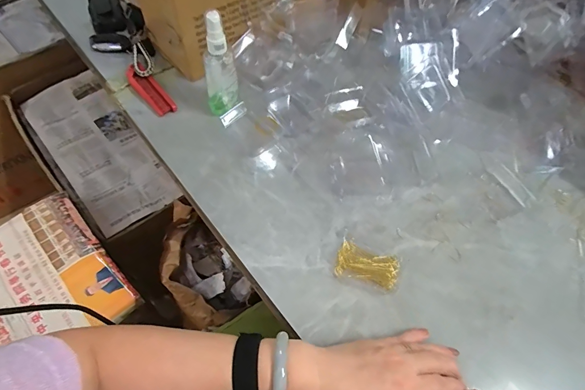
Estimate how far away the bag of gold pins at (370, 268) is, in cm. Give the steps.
Endpoints: (336, 255), (399, 273)
True size ≈ 7.4 cm
Apparent size = √((399 − 336)² + (273 − 255)²) = 66 px
Focal length ≈ 350 px
Distance from the camera = focal length × true size ÷ apparent size = 350 × 7.4 ÷ 66 = 39.2 cm
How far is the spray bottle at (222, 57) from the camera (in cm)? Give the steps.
Endpoints: (212, 10), (225, 113)
True size ≈ 13.6 cm
Apparent size = √((225 − 212)² + (113 − 10)²) = 104 px
Distance from the camera = focal length × true size ÷ apparent size = 350 × 13.6 ÷ 104 = 45.8 cm
